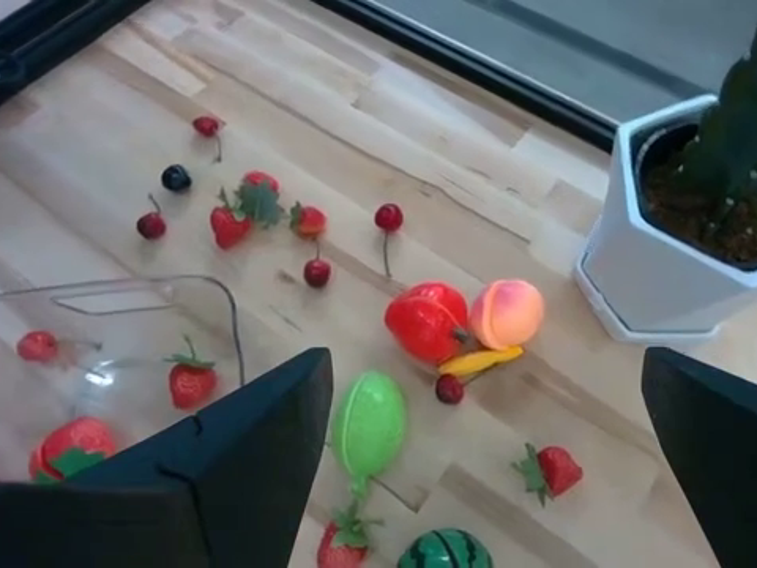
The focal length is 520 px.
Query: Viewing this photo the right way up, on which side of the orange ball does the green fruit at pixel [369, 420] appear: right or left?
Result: Left
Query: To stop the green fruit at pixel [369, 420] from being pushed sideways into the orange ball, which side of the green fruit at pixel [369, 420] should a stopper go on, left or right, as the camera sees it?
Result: Right
